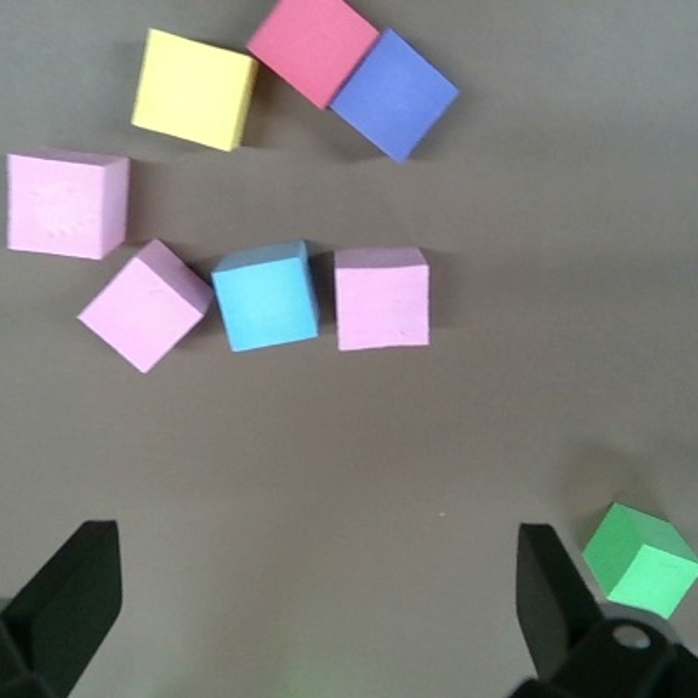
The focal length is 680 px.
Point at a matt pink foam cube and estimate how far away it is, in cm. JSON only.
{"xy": [67, 195], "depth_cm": 43.9}
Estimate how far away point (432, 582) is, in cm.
61.9
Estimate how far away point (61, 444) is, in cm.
55.7
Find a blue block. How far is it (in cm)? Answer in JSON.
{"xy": [395, 94], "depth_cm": 43.0}
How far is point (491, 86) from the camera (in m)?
0.49
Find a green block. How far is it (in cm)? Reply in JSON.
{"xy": [643, 564], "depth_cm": 55.3}
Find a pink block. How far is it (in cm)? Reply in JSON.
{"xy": [314, 39], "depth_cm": 41.7}
